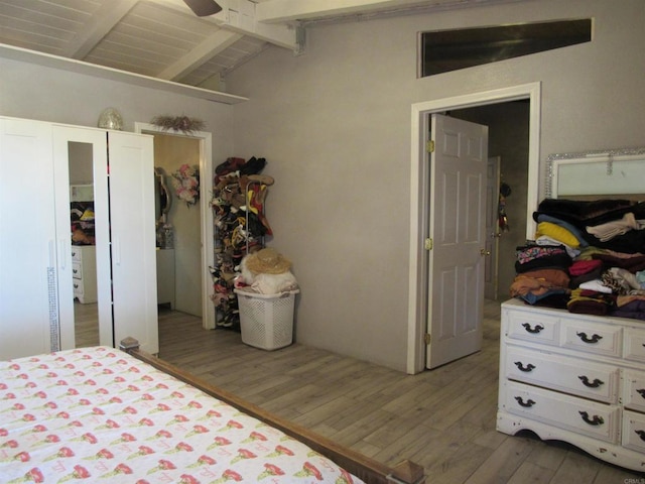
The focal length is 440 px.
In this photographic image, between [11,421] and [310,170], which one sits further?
[310,170]

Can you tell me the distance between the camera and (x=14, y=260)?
310cm

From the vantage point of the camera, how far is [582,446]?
7.50 ft

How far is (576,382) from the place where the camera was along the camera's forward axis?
230 centimetres

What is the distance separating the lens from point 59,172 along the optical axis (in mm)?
3281

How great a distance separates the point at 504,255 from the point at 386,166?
338 centimetres

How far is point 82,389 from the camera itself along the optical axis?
1.66 meters

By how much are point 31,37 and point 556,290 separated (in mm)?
4435

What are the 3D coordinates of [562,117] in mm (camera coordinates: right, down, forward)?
(1470, -761, 2664)

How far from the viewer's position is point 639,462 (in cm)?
210

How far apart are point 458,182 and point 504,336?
1.57m

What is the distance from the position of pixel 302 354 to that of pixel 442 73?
267cm

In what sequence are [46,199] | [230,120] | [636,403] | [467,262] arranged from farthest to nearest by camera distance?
[230,120], [467,262], [46,199], [636,403]

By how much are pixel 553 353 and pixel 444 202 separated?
1543 mm

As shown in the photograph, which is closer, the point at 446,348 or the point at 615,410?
the point at 615,410

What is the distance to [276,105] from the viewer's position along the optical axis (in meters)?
4.42

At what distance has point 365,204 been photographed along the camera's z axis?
376cm

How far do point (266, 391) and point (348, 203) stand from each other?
172cm

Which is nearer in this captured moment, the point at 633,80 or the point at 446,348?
the point at 633,80

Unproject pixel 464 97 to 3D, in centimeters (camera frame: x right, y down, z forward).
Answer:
(101, -103, 311)

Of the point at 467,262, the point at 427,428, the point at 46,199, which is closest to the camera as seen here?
the point at 427,428

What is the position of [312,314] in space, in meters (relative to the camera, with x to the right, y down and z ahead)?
(-0.09, 0.70, 4.25)

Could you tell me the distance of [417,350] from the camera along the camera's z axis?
3521 mm
